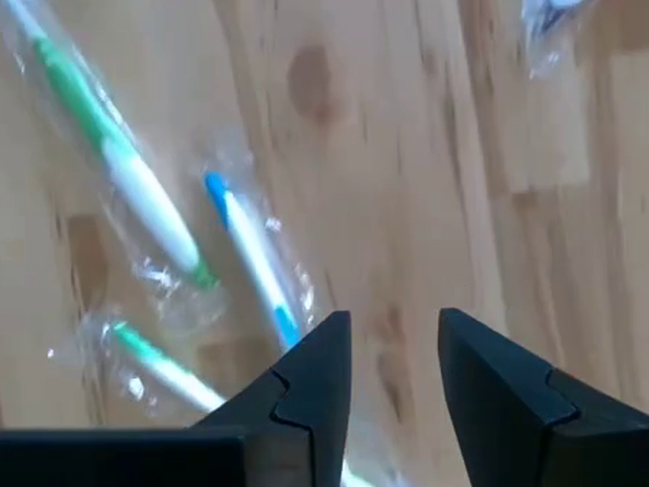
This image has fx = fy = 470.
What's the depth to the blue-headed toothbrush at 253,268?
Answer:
19.3 centimetres
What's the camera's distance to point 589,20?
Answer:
18.3 centimetres
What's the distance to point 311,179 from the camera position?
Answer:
19.4 centimetres
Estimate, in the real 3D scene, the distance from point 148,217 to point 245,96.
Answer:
6.3 centimetres
